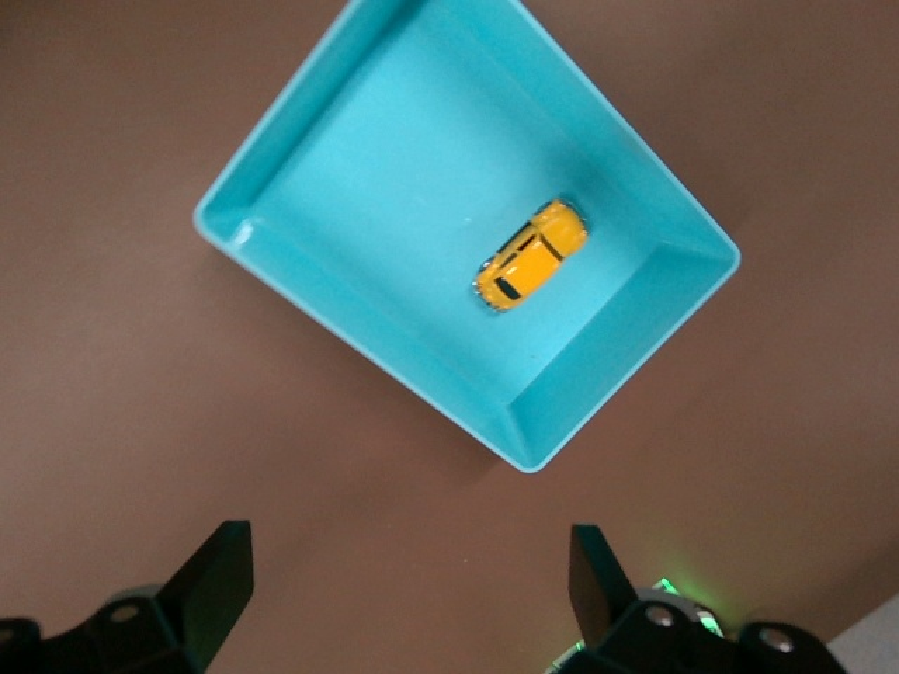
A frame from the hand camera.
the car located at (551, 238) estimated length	4.3 in
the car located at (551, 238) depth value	18.2 in
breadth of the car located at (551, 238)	1.8 in
